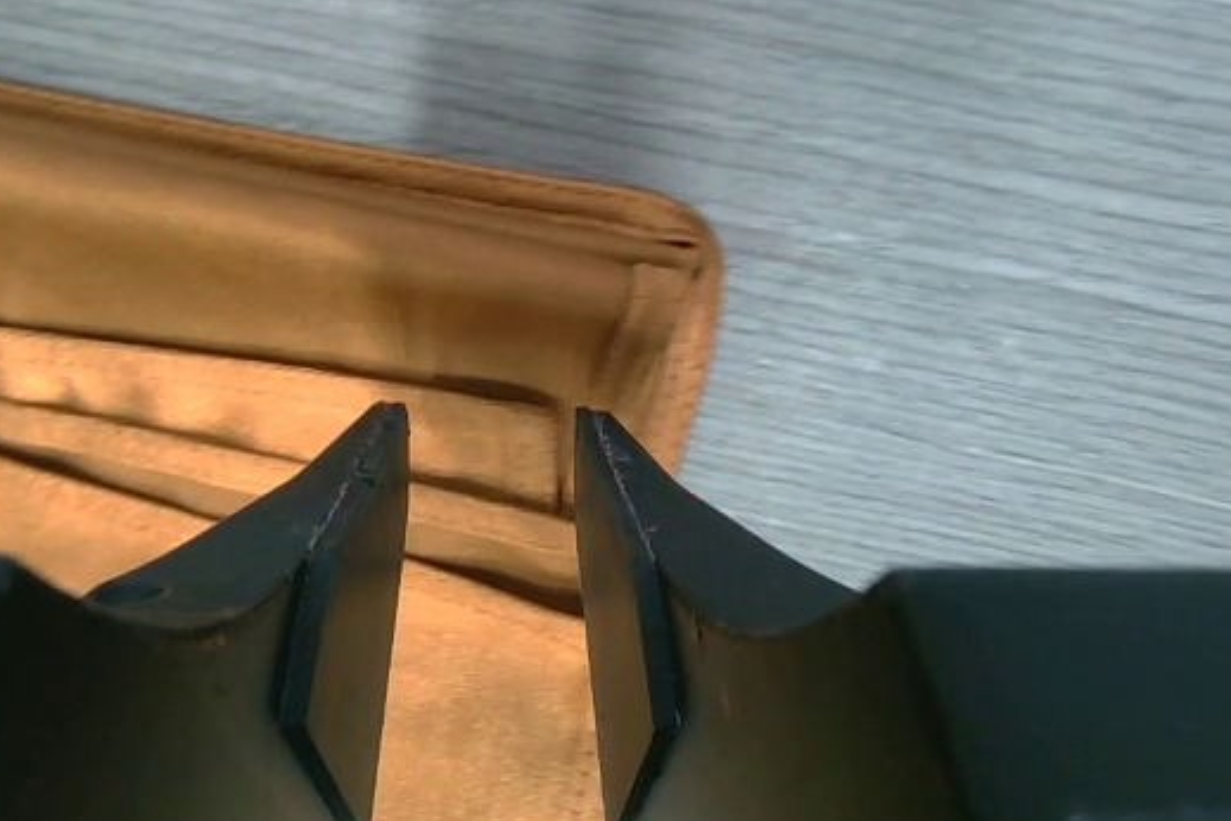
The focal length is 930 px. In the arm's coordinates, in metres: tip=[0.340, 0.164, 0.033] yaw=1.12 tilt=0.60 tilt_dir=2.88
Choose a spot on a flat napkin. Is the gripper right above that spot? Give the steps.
Flat napkin: pixel (98, 228)
Going straight down, the gripper lands at: (499, 399)
Error right in the image ≈ -0.070 m
Error up in the image ≈ 0.028 m
Image right, in the arm's axes = (cos(yaw), sin(yaw)) = (cos(1.12), sin(1.12)) = (0.436, 0.900)
Image up, in the arm's axes = (-sin(yaw), cos(yaw)) = (-0.900, 0.436)
Move = error right × image right + error up × image up = -0.070 × (0.436, 0.900) + 0.028 × (-0.900, 0.436) = (-0.056, -0.051) m
Goal = tip + move = (0.340, 0.164) + (-0.056, -0.051) = (0.284, 0.113) m
Length of the move = √((-0.056)² + (-0.051)²) = 0.076 m
Lined up (within 0.02 m)? 0.076 ≥ 0.02, so no
